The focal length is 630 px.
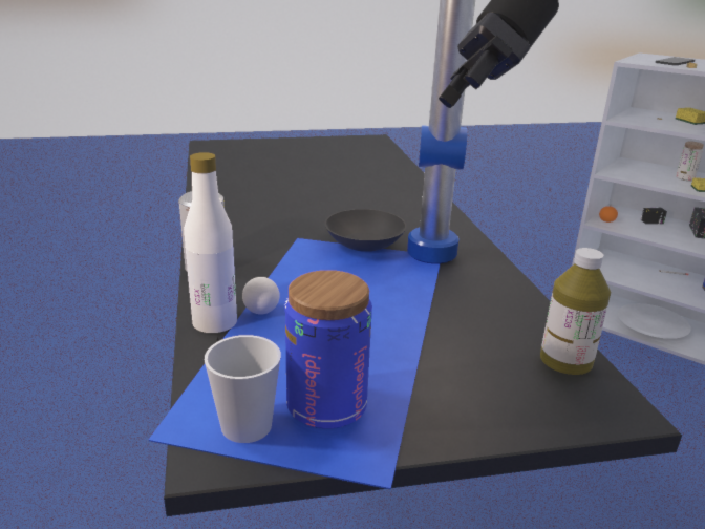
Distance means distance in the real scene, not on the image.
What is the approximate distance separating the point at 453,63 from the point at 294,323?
480 mm

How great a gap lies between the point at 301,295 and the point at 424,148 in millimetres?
428

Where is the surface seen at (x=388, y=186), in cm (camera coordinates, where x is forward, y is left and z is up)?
(137.8, -7.8, 17.0)

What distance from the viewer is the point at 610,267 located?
258.2 centimetres

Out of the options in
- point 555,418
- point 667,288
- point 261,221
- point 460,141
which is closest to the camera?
point 555,418

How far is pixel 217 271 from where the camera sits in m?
0.792

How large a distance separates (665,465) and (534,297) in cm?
125.9

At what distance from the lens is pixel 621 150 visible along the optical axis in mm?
2567

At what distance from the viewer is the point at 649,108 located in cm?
245.4

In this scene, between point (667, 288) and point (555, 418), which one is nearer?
point (555, 418)

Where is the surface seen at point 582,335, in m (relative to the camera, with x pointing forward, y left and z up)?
(0.753, -0.270, -0.083)

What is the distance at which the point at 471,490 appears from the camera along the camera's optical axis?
176.5 cm

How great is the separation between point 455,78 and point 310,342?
1.071 ft

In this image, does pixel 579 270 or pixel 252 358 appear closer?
pixel 252 358

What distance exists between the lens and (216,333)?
2.729ft

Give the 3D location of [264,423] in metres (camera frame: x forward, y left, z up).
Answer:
(0.645, 0.090, -0.163)

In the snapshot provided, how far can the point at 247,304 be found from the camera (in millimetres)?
855

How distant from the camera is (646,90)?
8.002 ft

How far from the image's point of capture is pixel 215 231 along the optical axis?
771mm

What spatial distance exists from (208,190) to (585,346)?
1.603 ft

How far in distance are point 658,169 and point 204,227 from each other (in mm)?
2170

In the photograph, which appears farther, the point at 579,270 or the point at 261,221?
the point at 261,221

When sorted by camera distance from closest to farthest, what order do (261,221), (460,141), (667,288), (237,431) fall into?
(237,431) → (460,141) → (261,221) → (667,288)
